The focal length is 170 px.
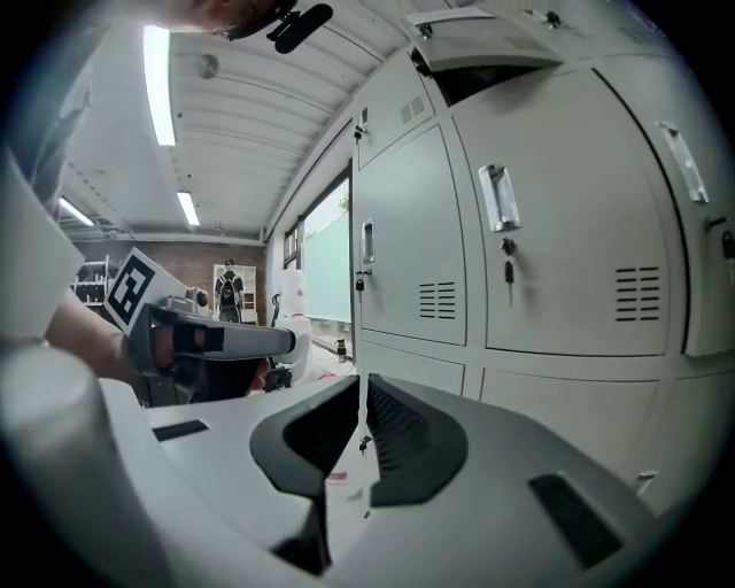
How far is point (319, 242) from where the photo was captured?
2.428 meters

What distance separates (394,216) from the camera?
355 millimetres

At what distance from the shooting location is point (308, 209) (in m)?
2.772

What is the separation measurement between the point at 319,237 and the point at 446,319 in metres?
2.470

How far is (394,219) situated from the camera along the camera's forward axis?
1.163 ft

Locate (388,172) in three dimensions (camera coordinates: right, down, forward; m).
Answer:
(0.056, -0.281, 0.362)

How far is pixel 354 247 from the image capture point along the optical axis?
1.526 ft

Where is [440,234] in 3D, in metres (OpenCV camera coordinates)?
(0.129, -0.097, 0.276)

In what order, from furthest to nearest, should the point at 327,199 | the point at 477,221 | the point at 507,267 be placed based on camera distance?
the point at 327,199
the point at 477,221
the point at 507,267

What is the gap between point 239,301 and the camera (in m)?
2.911

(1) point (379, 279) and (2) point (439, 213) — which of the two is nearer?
(2) point (439, 213)

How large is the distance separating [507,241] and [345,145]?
198.5cm

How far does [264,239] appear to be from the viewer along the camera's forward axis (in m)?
4.132

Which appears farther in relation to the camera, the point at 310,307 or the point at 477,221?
the point at 310,307

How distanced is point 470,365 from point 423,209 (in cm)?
28.3

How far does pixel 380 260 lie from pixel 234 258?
489.9 centimetres

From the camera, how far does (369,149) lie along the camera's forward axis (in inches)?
16.29
